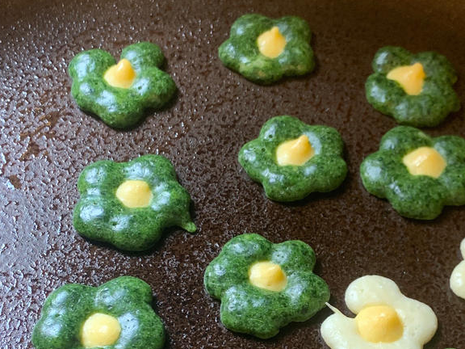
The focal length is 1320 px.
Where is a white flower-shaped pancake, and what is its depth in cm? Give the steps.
Location: (379, 330)
Edge pixels: (323, 320), (429, 339)
Span in pixels = √((429 - 323)² + (339 - 320)²) = 108 px
Actual span ≈ 3.0 cm
Distance = focal length · actual span / span in pixels = 1320 · 3.0 / 108 = 36.7 cm
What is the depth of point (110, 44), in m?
0.403
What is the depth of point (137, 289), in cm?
36.4
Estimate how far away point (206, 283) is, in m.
0.370
